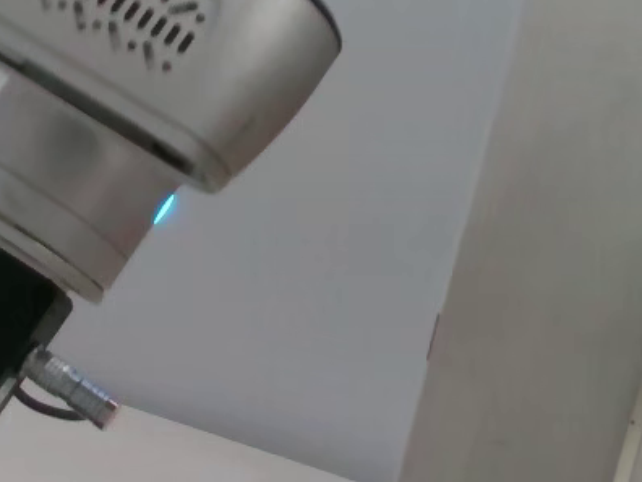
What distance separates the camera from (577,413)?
1.967 m

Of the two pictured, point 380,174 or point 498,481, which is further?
point 498,481

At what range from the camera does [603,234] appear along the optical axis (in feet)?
6.277

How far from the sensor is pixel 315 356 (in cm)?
94.3

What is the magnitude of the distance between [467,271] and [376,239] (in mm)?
908

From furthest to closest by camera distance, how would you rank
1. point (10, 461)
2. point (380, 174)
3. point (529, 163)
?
point (529, 163)
point (380, 174)
point (10, 461)

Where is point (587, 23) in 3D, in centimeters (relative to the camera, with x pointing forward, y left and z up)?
(182.7, -47.8, 39.3)

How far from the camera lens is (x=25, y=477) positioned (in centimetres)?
66.5

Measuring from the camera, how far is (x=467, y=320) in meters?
1.835

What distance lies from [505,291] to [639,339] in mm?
322

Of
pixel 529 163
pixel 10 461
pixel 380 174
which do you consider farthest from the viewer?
pixel 529 163

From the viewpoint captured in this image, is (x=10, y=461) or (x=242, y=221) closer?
(x=10, y=461)

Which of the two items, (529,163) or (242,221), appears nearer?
(242,221)

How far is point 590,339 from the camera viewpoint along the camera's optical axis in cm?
194.6

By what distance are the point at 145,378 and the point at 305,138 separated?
27.5 centimetres

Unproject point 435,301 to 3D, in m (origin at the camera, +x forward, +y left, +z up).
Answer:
(0.950, -0.107, -0.056)

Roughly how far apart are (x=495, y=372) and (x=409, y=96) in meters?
1.055

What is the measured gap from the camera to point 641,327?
1.983 metres

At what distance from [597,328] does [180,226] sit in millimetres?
1222

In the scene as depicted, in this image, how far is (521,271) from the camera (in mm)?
1860

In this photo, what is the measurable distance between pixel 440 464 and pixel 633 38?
0.855 metres

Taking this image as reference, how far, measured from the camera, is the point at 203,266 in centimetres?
93.3

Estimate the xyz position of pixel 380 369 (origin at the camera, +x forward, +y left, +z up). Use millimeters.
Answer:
(949, -55, -121)
